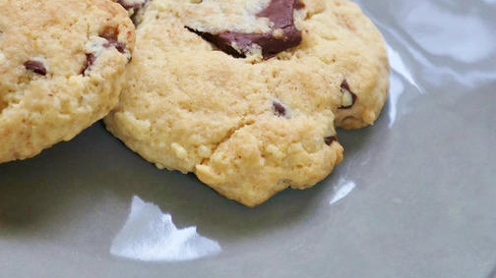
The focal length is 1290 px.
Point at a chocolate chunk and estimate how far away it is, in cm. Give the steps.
Location: (262, 40)
Edges: (217, 47), (302, 6)
Size in pixels = √((302 − 217)² + (47 − 6)²) = 94 px
Physical size ≈ 2.4 cm
Distance from the camera = focal length × physical size ÷ size in pixels = 1290 × 2.4 ÷ 94 = 32.9 cm
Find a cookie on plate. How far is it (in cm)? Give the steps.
Location: (248, 81)
Edges: (122, 90), (388, 69)
Size in pixels = √((388 − 122)² + (90 − 69)²) = 267 px
Physical size ≈ 6.6 cm
Distance from the camera = focal length × physical size ÷ size in pixels = 1290 × 6.6 ÷ 267 = 31.9 cm
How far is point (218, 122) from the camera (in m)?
0.31
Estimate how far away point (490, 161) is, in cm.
32.2
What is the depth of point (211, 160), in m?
0.31
